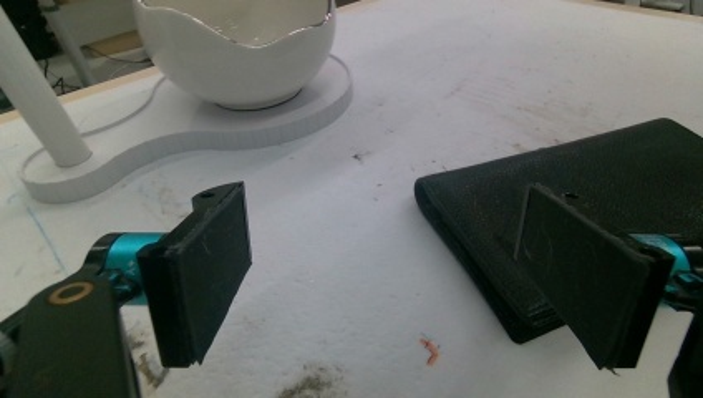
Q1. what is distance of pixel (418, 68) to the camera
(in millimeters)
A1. 356

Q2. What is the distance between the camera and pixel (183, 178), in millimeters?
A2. 231

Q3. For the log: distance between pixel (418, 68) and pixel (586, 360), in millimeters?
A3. 290

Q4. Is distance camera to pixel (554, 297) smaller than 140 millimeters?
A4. Yes.

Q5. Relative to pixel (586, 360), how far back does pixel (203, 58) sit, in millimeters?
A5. 76

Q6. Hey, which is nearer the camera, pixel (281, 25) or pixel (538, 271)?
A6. pixel (538, 271)

